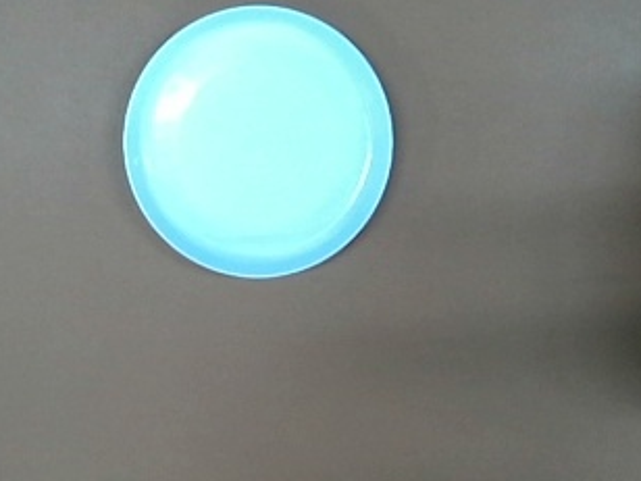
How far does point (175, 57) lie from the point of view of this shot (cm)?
55.4
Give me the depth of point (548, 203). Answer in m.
0.593
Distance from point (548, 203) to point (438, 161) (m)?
0.085
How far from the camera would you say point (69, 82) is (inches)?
22.1
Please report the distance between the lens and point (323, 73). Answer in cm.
56.6
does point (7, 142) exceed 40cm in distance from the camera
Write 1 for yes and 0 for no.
1
